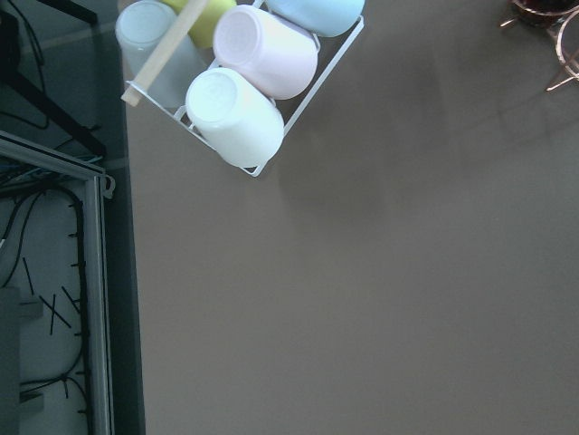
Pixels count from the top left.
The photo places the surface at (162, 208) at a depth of 53 cm.
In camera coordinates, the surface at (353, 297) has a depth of 47 cm.
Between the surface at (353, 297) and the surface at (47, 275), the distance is 130 cm.
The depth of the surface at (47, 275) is 141 cm.
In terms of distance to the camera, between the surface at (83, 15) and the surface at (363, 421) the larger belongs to the surface at (83, 15).
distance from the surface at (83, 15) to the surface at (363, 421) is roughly 169 cm
